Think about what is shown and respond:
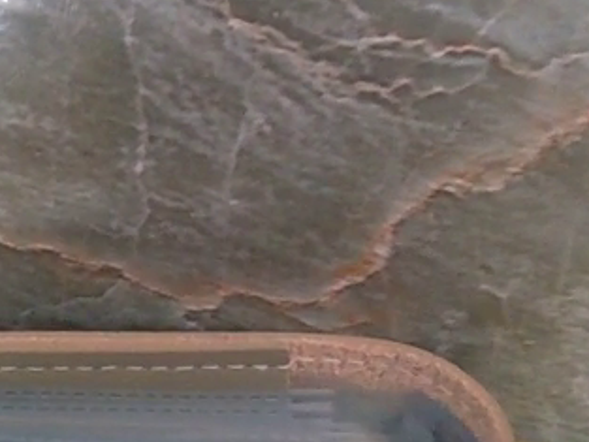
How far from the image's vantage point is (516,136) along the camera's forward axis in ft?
0.254

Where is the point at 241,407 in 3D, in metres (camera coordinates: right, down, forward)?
(-0.006, 0.021, 0.085)

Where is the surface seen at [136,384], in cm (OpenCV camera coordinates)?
(-1.8, 1.9, 8.3)

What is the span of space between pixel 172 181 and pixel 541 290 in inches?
1.71

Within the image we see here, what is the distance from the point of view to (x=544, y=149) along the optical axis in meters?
0.078

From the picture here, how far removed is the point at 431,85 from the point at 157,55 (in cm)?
2.7

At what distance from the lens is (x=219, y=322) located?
9.1cm

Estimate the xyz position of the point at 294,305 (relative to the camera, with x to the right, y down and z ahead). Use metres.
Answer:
(0.000, 0.010, 0.089)

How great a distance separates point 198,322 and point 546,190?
4.3 centimetres

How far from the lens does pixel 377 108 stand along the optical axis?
76mm

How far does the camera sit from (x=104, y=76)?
0.074 metres

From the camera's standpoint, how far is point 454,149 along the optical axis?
7.8 cm

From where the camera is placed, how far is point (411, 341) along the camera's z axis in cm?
9.2

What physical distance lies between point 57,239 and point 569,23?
5.9cm

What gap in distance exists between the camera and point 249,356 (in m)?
0.083

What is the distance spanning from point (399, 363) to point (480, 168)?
2.4cm

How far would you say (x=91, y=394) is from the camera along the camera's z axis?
0.271ft
